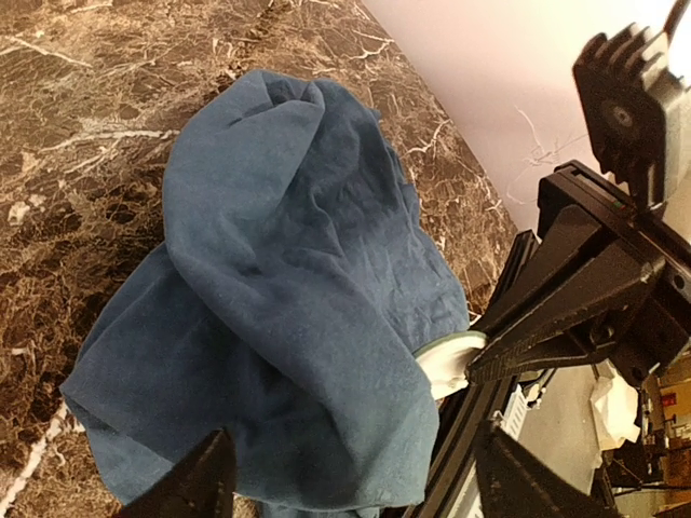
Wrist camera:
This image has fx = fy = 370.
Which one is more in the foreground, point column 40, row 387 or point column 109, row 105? Point column 40, row 387.
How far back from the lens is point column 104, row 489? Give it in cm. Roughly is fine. Roughly 15 centimetres.
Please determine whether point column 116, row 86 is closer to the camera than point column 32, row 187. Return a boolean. False
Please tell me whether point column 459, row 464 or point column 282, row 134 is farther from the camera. Point column 459, row 464.
